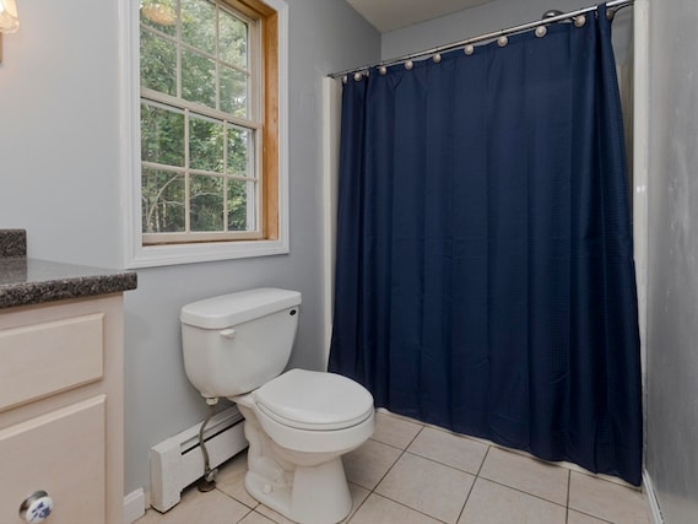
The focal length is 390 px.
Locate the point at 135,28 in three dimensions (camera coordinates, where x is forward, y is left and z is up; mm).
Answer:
(1237, 692, 755)

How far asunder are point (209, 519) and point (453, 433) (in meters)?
1.16

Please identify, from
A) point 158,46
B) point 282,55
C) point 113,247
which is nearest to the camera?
point 113,247

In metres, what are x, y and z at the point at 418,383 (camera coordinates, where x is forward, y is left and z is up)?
(2.00, -0.35, -0.62)

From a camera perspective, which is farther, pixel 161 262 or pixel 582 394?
pixel 582 394

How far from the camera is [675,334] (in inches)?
46.3

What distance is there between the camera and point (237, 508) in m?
1.40

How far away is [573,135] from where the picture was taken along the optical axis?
1.62 metres

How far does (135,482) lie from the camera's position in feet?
4.30

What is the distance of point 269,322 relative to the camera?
1498 mm

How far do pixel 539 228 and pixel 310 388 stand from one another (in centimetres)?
116

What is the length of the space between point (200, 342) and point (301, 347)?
2.57 feet

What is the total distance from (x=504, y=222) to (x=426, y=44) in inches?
55.9

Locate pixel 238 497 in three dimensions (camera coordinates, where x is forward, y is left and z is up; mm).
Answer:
(1453, 417, -887)

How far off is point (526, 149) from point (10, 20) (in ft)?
5.87

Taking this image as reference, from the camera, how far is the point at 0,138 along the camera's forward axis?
0.97 m

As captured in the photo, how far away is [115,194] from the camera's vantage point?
1.22m

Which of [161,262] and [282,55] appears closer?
[161,262]

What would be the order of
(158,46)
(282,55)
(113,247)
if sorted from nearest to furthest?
(113,247) < (158,46) < (282,55)

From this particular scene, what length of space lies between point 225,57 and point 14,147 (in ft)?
3.29

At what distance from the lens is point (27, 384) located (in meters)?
0.60

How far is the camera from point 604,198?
5.14ft

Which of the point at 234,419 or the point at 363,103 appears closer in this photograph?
the point at 234,419
